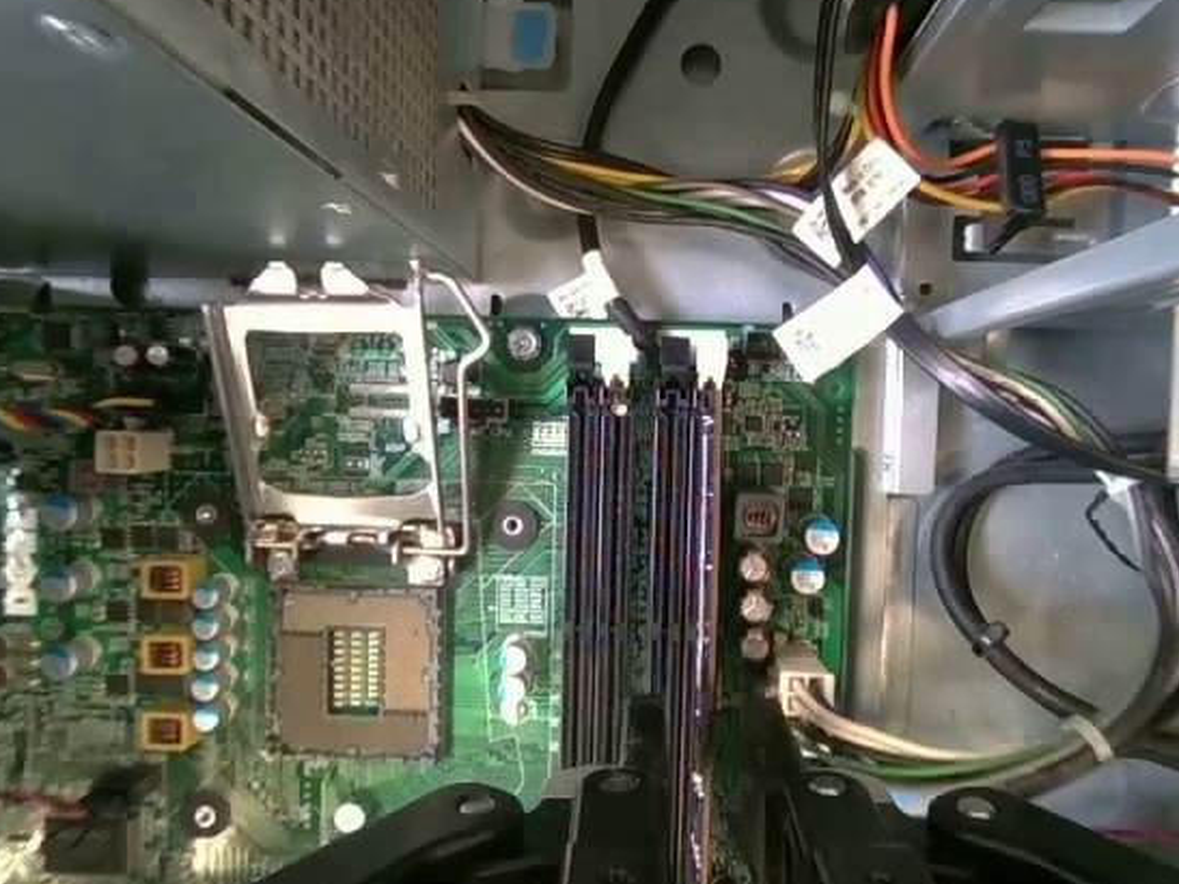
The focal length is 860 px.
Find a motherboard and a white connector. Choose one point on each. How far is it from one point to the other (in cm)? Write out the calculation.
Motherboard: at (192, 703), depth ≈ 20.7 cm
White connector: at (800, 671), depth ≈ 18.4 cm
Difference in the image plane ≈ 14.5 cm
Depth difference = 20.7 - 18.4 = 2.3 cm
Total distance = √(difference in the image plane² + depth difference²) = √(14.5² + 2.3²) = 14.7 cm
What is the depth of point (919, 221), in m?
0.20
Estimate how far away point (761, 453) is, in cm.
20.4
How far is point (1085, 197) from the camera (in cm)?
20.2
